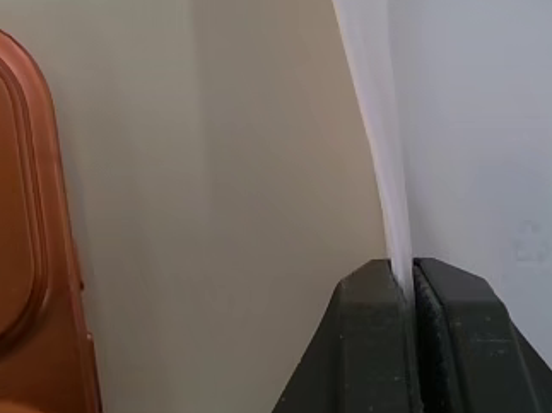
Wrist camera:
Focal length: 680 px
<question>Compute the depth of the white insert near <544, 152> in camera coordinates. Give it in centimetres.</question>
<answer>12.5</answer>
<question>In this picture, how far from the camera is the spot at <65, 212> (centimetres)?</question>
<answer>9.2</answer>
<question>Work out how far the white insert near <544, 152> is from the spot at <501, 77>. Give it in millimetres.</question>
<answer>17</answer>
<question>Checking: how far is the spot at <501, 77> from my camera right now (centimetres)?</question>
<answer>12.6</answer>
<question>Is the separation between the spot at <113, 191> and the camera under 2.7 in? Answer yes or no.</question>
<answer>No.</answer>
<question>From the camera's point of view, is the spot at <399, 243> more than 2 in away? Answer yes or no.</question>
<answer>Yes.</answer>
